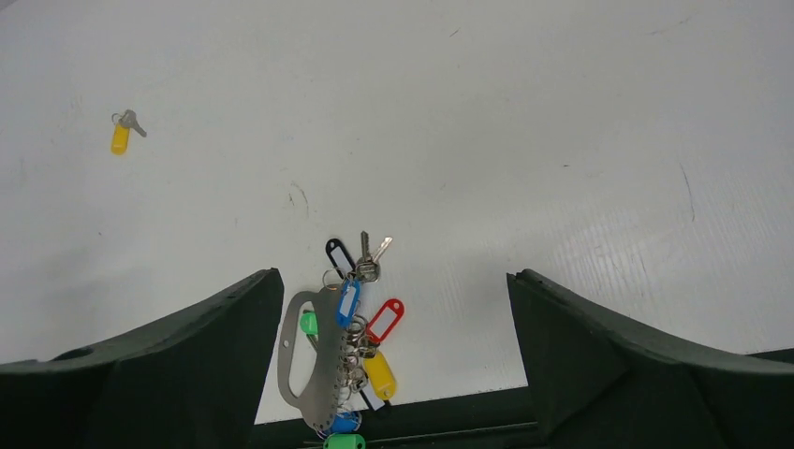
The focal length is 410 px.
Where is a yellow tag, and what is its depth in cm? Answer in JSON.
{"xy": [123, 131], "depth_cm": 54.5}
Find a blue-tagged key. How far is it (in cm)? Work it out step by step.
Position in the image: (351, 285)
Endpoints: (343, 327), (353, 277)
Size in pixels = √((353 - 343)² + (327 - 277)²) = 51 px
True size ≈ 5.0 cm
Distance from the camera = focal length · true size / size in pixels = 410 · 5.0 / 51 = 40.2 cm
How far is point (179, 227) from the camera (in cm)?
50.0
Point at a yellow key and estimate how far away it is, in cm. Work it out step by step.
Position in the image: (375, 365)
Endpoints: (372, 358), (390, 398)
Size in pixels = √((390 - 372)² + (398 - 358)²) = 44 px
True size ≈ 4.2 cm
Distance from the camera = focal length · true size / size in pixels = 410 · 4.2 / 44 = 39.1 cm
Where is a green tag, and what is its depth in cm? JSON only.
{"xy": [310, 318], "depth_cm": 42.6}
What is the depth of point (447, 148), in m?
0.40
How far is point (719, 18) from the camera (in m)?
0.33
